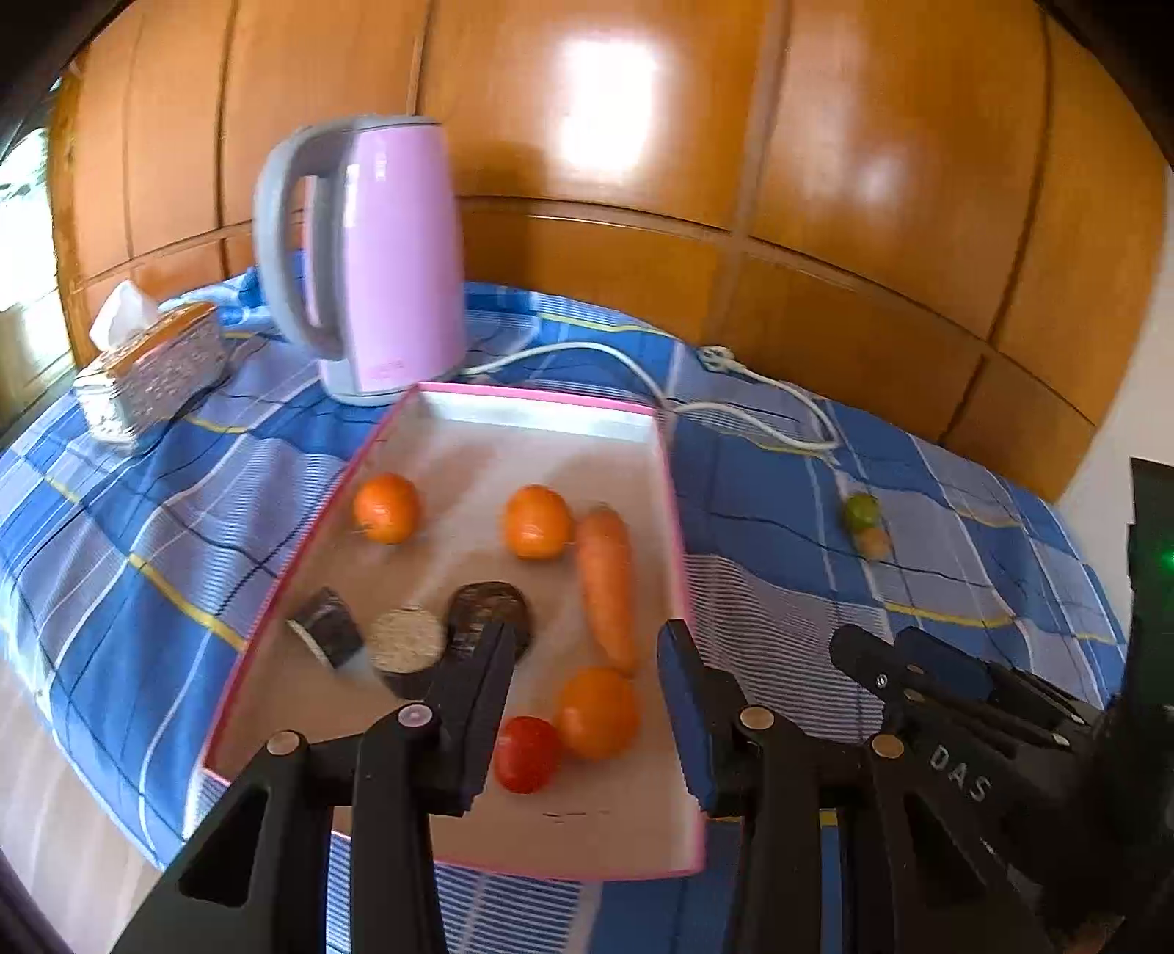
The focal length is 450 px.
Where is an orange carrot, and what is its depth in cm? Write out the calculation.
Pixel: (606, 588)
Edge pixels: (581, 593), (635, 588)
Size in the image = sqrt((635 - 581)^2 + (593 - 588)^2) = 54 px
Actual size: about 2.6 cm
Distance from the camera = focal length * actual size / size in the image = 450 * 2.6 / 54 = 21.7 cm
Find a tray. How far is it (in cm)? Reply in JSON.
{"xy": [646, 514], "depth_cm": 27.5}
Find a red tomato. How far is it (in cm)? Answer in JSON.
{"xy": [524, 752], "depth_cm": 14.3}
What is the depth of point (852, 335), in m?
0.436
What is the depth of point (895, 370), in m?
0.447
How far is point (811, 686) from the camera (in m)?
0.203
